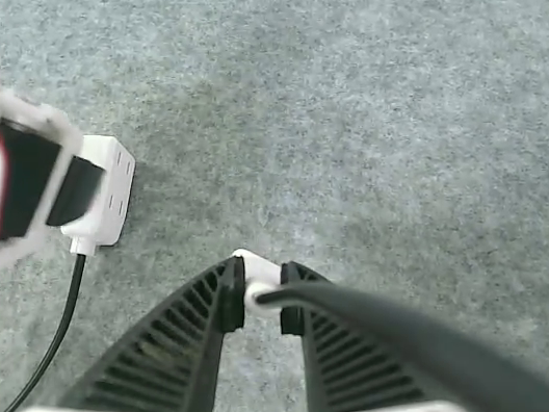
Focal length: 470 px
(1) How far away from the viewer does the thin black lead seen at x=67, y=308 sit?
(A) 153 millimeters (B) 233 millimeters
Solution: B
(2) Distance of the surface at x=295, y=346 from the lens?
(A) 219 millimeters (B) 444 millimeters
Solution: A
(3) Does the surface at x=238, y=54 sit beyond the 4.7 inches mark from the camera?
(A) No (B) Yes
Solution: B
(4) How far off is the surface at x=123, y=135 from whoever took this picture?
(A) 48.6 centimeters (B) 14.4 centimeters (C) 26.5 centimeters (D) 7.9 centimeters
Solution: C
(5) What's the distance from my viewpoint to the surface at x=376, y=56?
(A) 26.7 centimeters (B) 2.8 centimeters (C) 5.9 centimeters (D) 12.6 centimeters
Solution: A
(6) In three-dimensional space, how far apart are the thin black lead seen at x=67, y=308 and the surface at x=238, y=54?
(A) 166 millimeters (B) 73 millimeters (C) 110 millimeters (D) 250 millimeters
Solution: A
